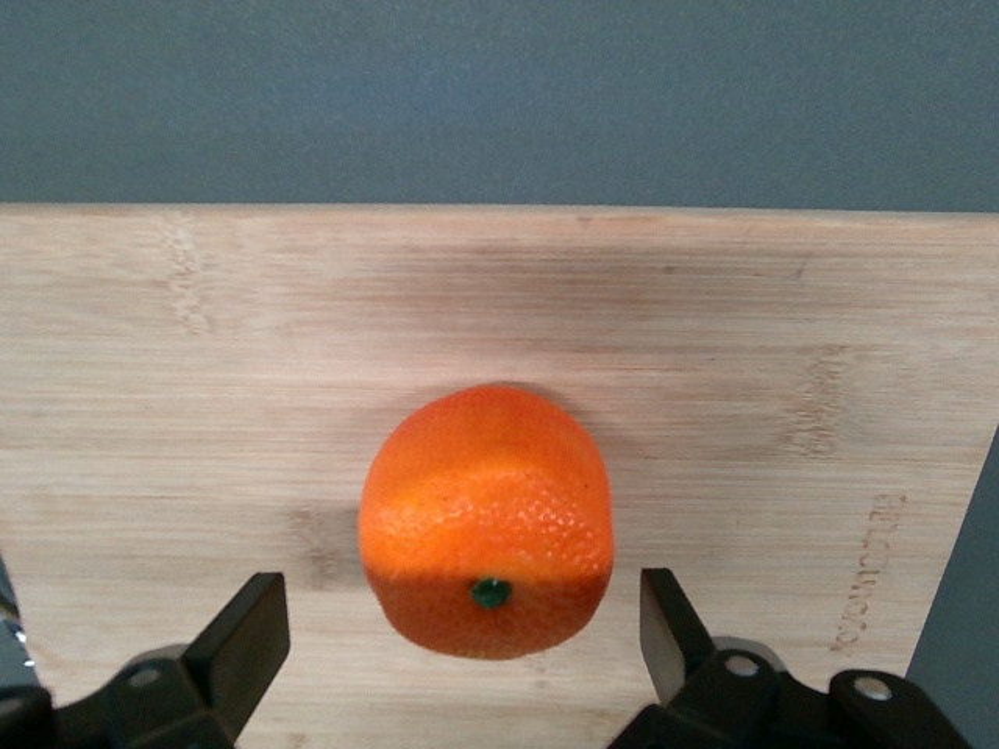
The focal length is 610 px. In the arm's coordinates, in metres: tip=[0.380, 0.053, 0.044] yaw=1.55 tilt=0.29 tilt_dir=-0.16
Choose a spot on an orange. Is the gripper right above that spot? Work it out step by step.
Orange: pixel (487, 529)
Going straight down, the gripper lands at: (466, 609)
Gap right in the image ≈ 0.008 m
Gap up in the image ≈ 0.037 m
Image right, in the arm's axes = (cos(yaw), sin(yaw)) = (cos(1.55), sin(1.55)) = (0.021, 1.000)
Image up, in the arm's axes = (-sin(yaw), cos(yaw)) = (-1.000, 0.021)
Move = gap right × image right + gap up × image up = 0.008 × (0.021, 1.000) + 0.037 × (-1.000, 0.021) = (-0.037, 0.009) m
New position = tip + move = (0.380, 0.053) + (-0.037, 0.009) = (0.343, 0.062) m
Distance to move = √((-0.037)² + 0.009²) = 0.038 m
Lined up (within 0.02 m)? 0.038 ≥ 0.02, so no
